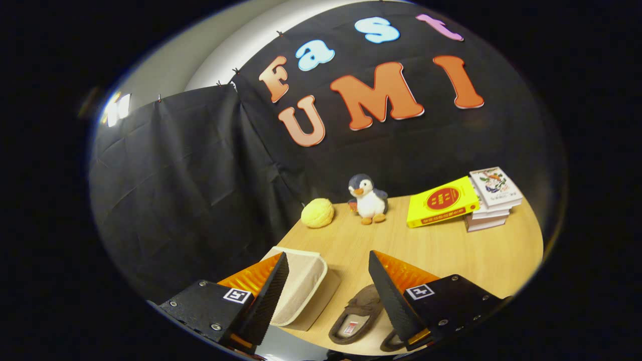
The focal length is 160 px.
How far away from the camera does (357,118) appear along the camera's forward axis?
0.726 metres

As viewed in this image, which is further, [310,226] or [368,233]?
[310,226]

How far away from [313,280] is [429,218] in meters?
0.437

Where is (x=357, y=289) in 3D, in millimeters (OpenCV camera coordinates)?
(97, 354, 398)

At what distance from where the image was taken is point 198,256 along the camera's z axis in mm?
675

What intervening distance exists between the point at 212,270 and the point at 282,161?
100.1 centimetres

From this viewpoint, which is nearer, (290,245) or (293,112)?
(290,245)

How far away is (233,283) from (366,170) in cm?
85.6

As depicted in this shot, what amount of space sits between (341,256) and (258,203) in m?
0.810

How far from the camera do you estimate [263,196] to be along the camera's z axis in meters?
1.158

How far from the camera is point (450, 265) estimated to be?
12.51 inches

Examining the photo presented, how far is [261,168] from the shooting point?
113.3cm

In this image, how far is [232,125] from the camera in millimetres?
994

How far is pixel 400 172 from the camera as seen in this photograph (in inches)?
30.17

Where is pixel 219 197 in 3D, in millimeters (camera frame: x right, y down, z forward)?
(-678, 75, 895)

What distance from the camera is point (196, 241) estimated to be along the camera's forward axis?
0.697 metres

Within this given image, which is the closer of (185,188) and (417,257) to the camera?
(417,257)

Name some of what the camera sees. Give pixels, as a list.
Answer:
- square black-and-white coded marker tag (236, 295)
